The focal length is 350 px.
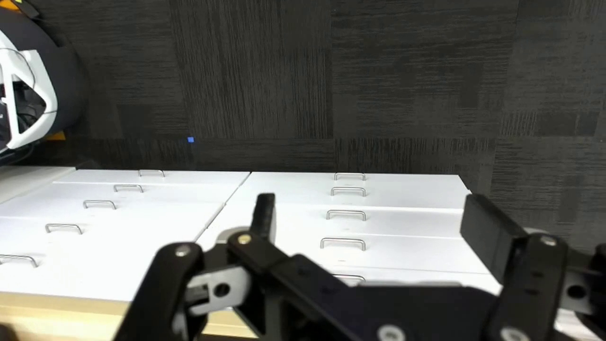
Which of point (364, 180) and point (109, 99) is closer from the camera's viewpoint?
point (364, 180)

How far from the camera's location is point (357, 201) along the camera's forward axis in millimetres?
1094

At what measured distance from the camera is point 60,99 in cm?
138.7

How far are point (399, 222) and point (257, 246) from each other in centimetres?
90.1

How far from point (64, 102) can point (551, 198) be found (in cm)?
196.3

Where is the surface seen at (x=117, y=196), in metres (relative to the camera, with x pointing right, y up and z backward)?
(-0.659, -0.088, -1.223)

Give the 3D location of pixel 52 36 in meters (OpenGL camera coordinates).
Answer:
(-1.036, 0.556, -1.429)

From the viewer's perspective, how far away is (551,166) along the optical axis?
1300 mm

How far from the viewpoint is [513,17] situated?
3.747ft

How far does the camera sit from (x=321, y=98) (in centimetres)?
134.8

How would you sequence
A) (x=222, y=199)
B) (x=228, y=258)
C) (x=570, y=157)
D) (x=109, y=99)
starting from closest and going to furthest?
1. (x=228, y=258)
2. (x=222, y=199)
3. (x=570, y=157)
4. (x=109, y=99)

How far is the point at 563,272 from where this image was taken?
0.09 metres

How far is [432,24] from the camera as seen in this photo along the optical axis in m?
1.19

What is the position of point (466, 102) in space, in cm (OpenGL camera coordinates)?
(58.7, 25.5, -126.8)

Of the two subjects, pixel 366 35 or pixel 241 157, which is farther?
pixel 241 157

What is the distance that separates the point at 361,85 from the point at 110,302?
1037 millimetres

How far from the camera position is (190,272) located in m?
0.10

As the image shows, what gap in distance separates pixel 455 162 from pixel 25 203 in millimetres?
1570

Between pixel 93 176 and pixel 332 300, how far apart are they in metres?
1.61

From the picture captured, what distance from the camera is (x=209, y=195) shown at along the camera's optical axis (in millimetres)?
1188

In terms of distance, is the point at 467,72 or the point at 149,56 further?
the point at 149,56

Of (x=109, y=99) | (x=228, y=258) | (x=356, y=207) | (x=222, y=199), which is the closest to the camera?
(x=228, y=258)

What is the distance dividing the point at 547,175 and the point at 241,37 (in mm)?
1265
